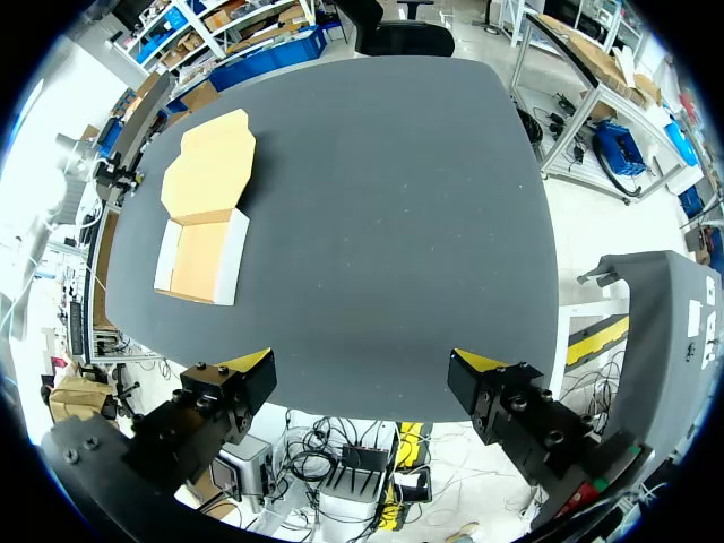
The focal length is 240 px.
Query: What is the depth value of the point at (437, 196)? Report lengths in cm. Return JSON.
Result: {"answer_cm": 29.6}
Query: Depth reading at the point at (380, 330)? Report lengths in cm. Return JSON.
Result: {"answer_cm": 27.9}
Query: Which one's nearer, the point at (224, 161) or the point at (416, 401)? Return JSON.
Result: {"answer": "point at (416, 401)"}
